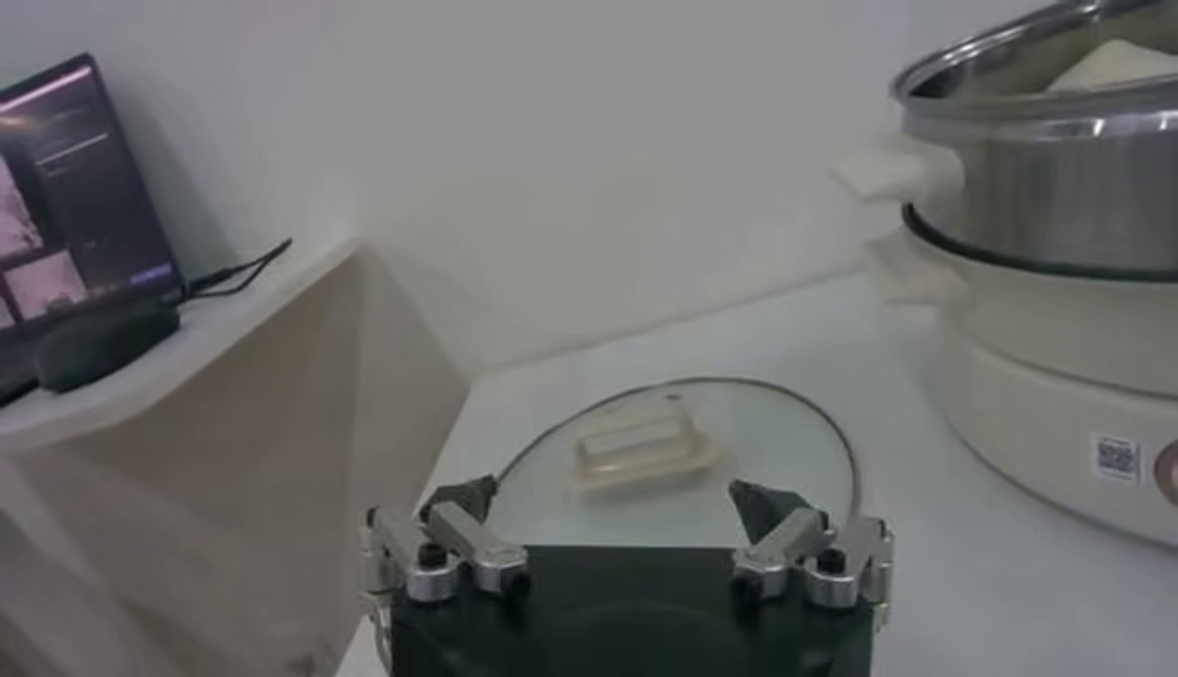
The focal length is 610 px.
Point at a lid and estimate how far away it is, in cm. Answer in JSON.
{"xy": [619, 481], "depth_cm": 42.2}
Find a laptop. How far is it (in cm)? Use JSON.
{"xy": [87, 260], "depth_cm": 64.8}
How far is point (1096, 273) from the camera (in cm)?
24.0
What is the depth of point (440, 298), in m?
0.69
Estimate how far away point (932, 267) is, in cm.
31.9
